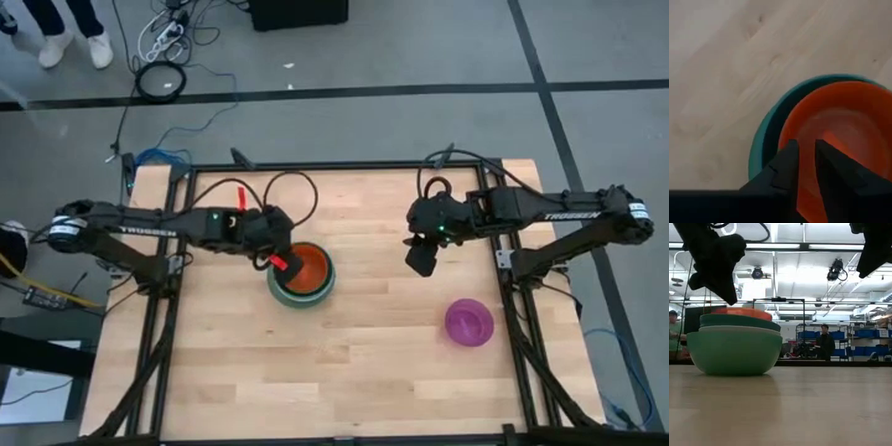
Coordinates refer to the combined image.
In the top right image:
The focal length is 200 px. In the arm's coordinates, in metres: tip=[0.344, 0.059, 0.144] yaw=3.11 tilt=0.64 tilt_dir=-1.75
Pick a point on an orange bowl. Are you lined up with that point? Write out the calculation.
Orange bowl: pixel (856, 133)
Spot straight below the gripper: (785, 161)
Error right in the picture ~ 0.059 m
Error up in the picture ~ 0.021 m
Picture right, in the arm's axes = (cos(yaw), sin(yaw)) = (cos(3.11), sin(3.11)) = (-1.000, 0.032)
Picture up, in the arm's axes = (-sin(yaw), cos(yaw)) = (-0.032, -1.000)
Move = error right * picture right + error up * picture up = 0.059 * (-1.000, 0.032) + 0.021 * (-0.032, -1.000) = (-0.060, -0.019) m
Goal = tip + move = (0.344, 0.059) + (-0.060, -0.019) = (0.284, 0.040) m
Distance to move = sqrt((-0.060)**2 + (-0.019)**2) = 0.063 m
Lined up (within 0.02 m)? 0.063 >= 0.02, so no
